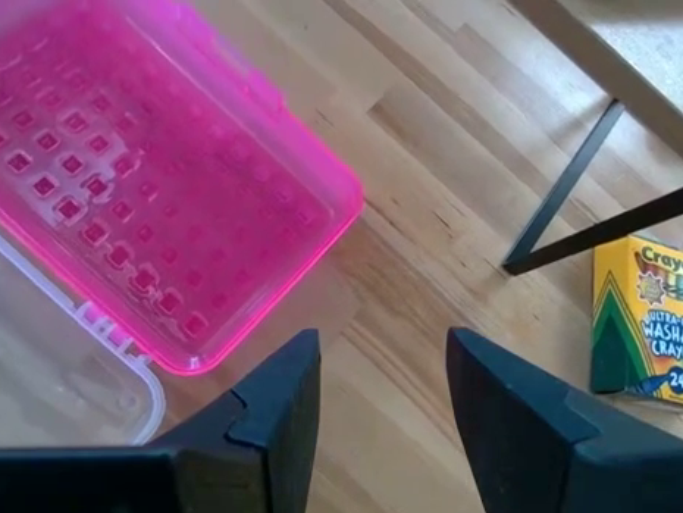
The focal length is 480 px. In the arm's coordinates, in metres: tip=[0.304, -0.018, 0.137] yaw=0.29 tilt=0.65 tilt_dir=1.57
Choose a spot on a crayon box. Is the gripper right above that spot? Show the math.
Crayon box: at (655, 327)
Spot straight below the gripper: (302, 373)
Error right in the picture ≈ 0.209 m
Error up in the picture ≈ 0.029 m
Picture right, in the arm's axes = (cos(yaw), sin(yaw)) = (cos(0.29), sin(0.29)) = (0.958, 0.286)
Picture up, in the arm's axes = (-sin(yaw), cos(yaw)) = (-0.286, 0.958)
Move = error right × picture right + error up × picture up = 0.209 × (0.958, 0.286) + 0.029 × (-0.286, 0.958) = (0.192, 0.088) m
Target = tip + move = (0.304, -0.018) + (0.192, 0.088) = (0.496, 0.070) m
Distance to move = √(0.192² + 0.088²) = 0.211 m
Lined up (within 0.02 m)? 0.211 ≥ 0.02, so no
